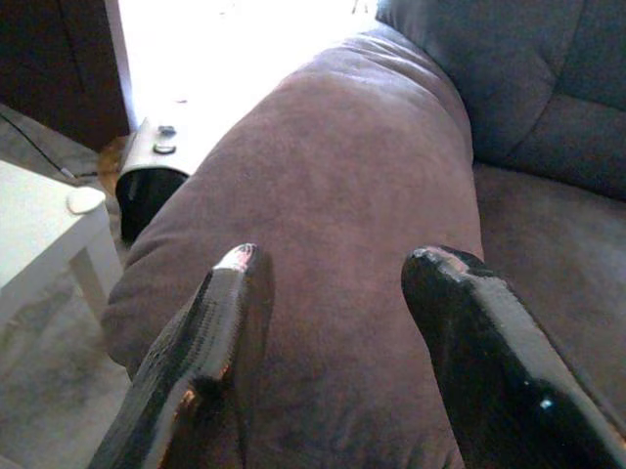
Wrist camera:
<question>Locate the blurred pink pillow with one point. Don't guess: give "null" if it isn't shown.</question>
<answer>null</answer>
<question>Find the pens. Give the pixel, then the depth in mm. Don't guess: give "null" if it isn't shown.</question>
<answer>null</answer>
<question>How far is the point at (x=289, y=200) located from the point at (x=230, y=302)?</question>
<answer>about 194 mm</answer>
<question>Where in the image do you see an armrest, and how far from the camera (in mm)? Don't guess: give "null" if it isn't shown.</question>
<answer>(x=332, y=194), 274 mm</answer>
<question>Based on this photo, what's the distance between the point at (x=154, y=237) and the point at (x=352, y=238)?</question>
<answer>about 123 mm</answer>
